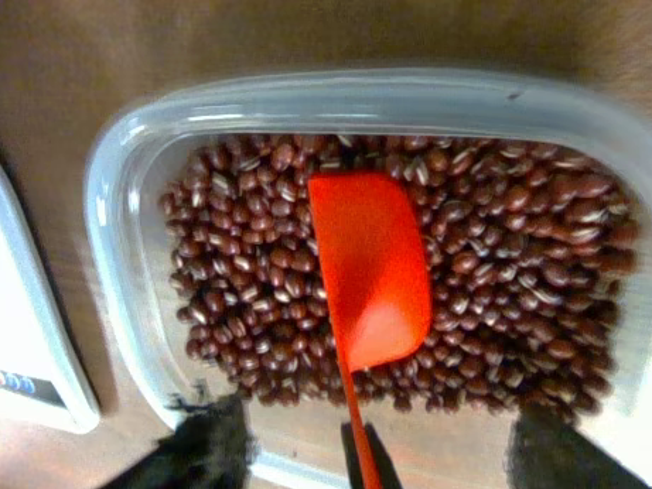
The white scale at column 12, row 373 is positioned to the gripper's left.
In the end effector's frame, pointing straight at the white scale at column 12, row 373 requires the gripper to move down.
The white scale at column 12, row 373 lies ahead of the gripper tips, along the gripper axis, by 15.5 cm.
